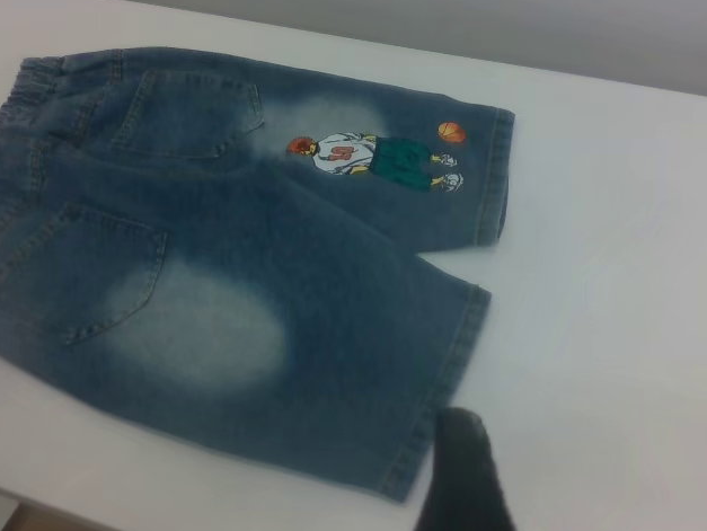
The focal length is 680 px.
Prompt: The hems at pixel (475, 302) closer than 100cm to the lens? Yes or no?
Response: Yes.

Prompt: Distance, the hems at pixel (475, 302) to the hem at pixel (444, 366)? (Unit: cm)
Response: Approximately 7cm.

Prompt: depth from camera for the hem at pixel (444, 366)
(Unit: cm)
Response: Approximately 52cm.

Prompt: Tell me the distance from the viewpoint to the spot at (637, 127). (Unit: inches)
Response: Approximately 27in.

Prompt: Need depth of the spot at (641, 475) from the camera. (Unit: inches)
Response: Approximately 18in.

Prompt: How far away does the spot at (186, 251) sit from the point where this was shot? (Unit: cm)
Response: Approximately 57cm.

